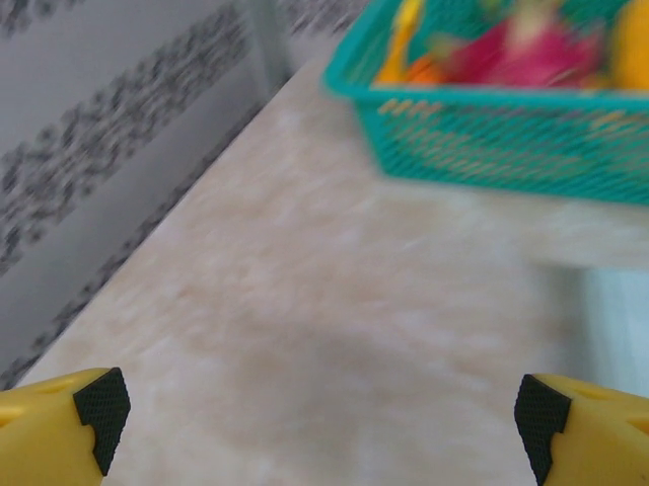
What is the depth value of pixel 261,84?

22.3 in

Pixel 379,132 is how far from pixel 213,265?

6.8 in

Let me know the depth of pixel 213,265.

12.9 in

